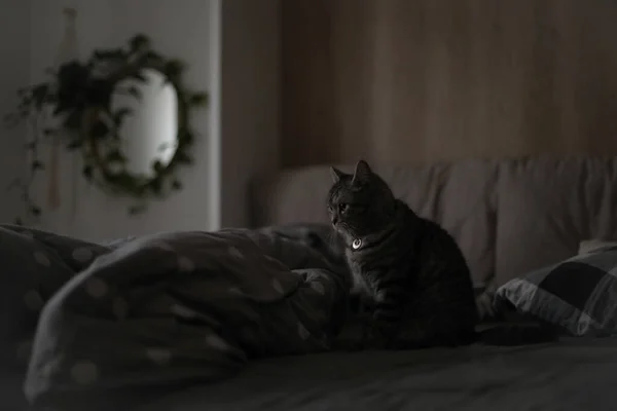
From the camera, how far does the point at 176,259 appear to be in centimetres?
108

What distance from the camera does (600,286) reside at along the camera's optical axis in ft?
4.66

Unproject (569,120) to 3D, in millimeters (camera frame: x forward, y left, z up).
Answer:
(2197, -842, 274)

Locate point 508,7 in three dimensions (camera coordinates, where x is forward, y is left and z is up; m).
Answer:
(2.30, -0.68, 0.67)

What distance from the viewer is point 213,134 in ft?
8.63

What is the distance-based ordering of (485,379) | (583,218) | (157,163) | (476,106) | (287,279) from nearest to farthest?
1. (485,379)
2. (287,279)
3. (583,218)
4. (476,106)
5. (157,163)

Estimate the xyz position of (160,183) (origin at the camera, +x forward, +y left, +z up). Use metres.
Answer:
(2.82, 0.61, 0.09)

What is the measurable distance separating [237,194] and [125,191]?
1.83 ft

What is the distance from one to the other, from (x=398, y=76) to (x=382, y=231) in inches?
46.3

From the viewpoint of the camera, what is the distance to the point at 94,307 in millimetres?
943

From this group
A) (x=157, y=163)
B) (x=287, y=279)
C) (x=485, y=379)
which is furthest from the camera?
(x=157, y=163)

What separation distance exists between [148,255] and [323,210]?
1.36m

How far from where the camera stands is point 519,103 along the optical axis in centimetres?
229

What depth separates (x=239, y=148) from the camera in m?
2.65

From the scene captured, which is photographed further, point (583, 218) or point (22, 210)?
point (22, 210)

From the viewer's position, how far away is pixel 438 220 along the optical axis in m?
2.14

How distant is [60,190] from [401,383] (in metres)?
2.45

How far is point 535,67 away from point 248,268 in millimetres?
1471

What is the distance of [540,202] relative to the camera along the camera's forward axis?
76.9 inches

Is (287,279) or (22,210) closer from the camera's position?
(287,279)

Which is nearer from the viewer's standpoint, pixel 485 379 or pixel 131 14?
pixel 485 379

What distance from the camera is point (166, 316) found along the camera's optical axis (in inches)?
39.9

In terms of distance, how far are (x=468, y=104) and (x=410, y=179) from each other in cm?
38
